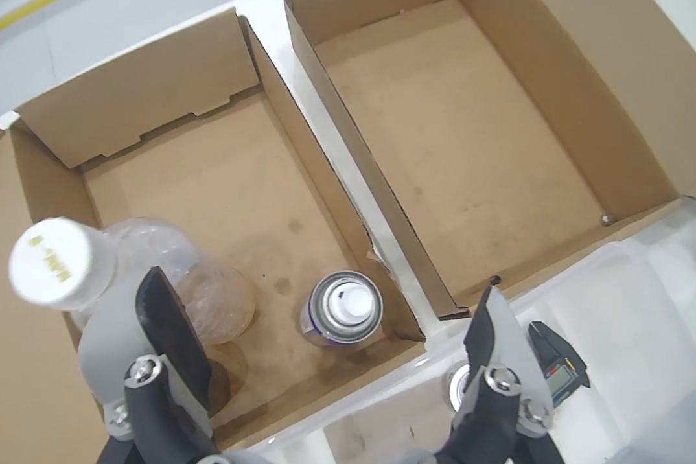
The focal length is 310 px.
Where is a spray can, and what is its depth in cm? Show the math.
Pixel: (345, 307)
Endpoints: (340, 271), (340, 345)
Size in pixels = 345 - 271 = 74 px
Actual size ≈ 4.2 cm
Depth = focal length × actual size / size in pixels = 310 × 4.2 / 74 = 17.6 cm
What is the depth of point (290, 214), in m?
0.292
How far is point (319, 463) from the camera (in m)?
0.255
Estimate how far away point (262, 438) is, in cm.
17.4
